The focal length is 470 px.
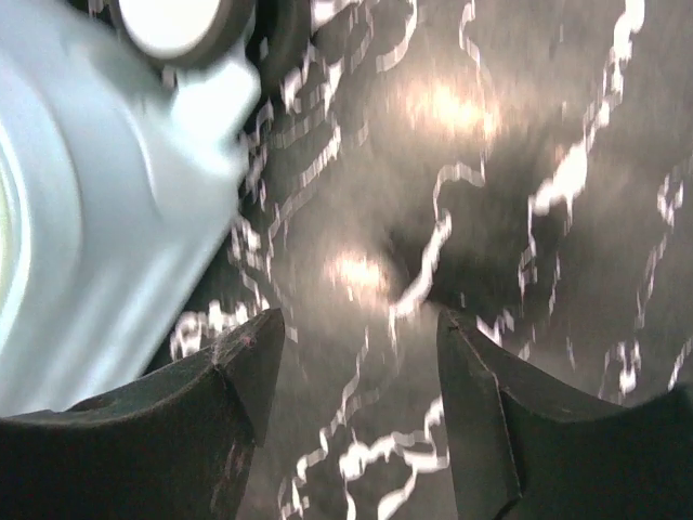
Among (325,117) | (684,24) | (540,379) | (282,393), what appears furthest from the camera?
(282,393)

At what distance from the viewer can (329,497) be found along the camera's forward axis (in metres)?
0.24

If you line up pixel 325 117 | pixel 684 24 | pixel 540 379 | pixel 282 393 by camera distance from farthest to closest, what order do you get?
pixel 282 393 → pixel 325 117 → pixel 684 24 → pixel 540 379

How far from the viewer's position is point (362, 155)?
19.9 centimetres

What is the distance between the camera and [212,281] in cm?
23.6

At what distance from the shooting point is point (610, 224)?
17.3 cm

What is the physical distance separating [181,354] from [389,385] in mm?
112

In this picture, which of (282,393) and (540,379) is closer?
(540,379)

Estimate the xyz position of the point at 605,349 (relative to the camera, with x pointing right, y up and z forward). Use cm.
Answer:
(10.6, -3.6, 18.3)

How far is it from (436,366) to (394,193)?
79 mm

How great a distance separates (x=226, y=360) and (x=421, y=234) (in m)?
0.12

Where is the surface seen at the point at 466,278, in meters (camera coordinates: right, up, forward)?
(0.051, -0.008, 0.195)

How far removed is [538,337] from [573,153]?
0.247 ft

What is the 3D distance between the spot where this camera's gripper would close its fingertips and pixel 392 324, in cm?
6.5

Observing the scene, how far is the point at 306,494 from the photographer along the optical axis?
0.807 feet

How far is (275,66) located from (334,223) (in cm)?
6.8

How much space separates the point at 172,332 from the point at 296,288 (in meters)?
0.08

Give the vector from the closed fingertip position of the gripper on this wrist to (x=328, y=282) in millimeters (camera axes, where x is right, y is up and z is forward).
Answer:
(-11, 9, 67)

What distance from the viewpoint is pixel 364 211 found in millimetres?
204

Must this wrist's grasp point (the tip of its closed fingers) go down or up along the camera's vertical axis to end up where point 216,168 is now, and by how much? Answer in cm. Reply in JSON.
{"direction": "up", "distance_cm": 5.3}

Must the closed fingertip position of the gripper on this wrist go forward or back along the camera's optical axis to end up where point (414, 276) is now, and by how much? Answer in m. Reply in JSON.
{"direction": "forward", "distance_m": 0.053}

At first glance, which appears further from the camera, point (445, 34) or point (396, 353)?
point (396, 353)

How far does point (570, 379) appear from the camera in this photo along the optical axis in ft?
0.62

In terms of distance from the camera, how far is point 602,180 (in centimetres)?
17.0

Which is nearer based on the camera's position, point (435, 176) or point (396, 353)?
point (435, 176)

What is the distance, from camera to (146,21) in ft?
0.53

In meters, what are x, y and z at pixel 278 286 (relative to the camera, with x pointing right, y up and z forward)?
(-0.032, -0.013, 0.225)
